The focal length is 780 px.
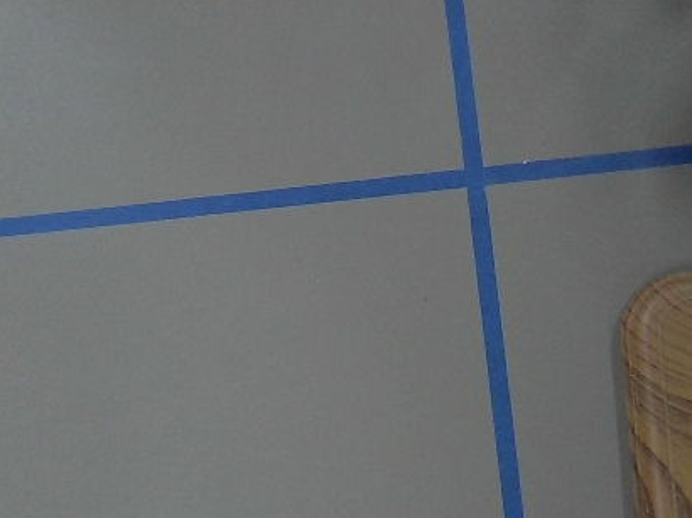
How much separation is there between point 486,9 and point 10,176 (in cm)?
27.2

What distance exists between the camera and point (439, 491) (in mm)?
405

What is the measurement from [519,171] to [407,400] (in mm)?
135

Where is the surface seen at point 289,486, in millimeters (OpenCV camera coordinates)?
(-30, 119, 404)

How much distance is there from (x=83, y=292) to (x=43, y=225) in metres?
0.04

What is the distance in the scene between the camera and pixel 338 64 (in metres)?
0.43

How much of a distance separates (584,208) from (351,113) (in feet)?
0.44

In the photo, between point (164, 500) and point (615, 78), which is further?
point (615, 78)

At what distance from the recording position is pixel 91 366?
40.8 cm

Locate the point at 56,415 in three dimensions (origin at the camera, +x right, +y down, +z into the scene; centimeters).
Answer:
(-15.4, 8.3, 40.5)

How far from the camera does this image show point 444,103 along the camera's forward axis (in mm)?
427

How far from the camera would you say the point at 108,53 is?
42.7 centimetres

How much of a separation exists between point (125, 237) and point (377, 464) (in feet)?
0.59

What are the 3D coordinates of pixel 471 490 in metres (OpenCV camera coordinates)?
(0.065, 0.120, 0.405)

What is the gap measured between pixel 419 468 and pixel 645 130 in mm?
215

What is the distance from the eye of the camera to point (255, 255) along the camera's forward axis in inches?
16.40

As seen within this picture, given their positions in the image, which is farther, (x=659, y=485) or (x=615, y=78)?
(x=615, y=78)

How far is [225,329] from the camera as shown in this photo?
41.2 cm

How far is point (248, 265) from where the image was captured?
1.364 ft

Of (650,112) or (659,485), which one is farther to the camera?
(650,112)

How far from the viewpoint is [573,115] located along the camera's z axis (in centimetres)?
42.8
